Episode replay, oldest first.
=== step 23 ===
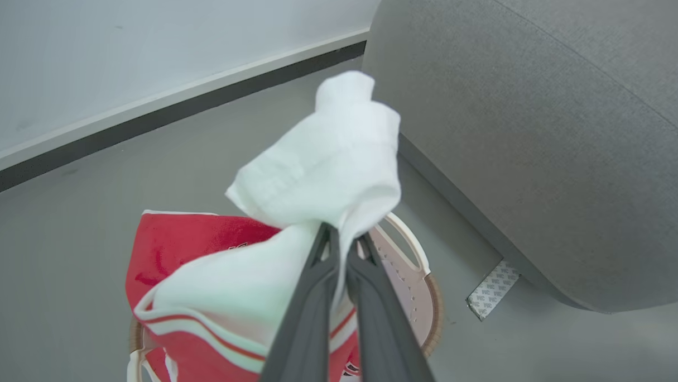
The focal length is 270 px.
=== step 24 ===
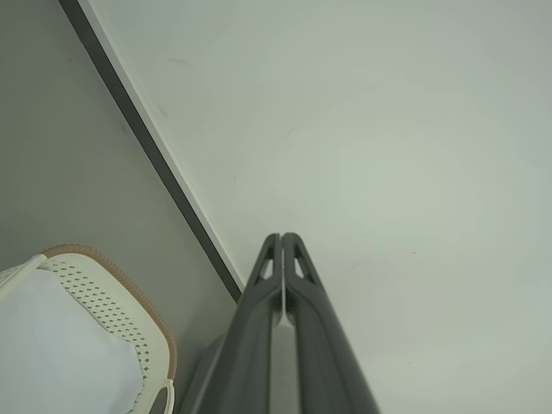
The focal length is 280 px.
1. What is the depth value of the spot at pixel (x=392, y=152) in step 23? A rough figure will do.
approx. 11 centimetres
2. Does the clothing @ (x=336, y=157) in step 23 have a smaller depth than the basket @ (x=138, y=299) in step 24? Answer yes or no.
yes
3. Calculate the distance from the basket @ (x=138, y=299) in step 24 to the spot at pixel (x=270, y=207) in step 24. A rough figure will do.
approx. 41 centimetres
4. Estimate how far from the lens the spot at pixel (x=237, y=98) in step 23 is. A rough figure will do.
approx. 63 centimetres
